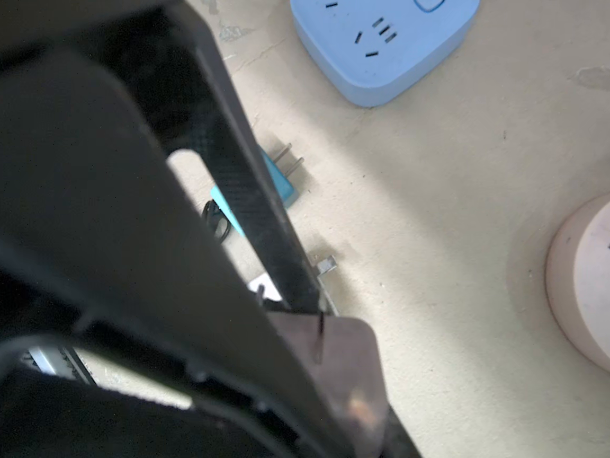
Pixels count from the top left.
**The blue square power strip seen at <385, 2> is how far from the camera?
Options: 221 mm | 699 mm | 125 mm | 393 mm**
221 mm

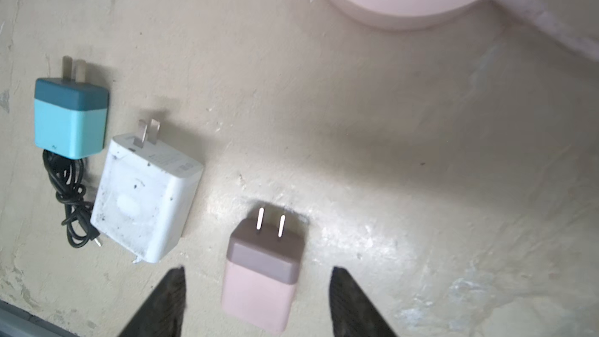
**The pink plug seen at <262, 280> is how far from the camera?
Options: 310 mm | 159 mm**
159 mm

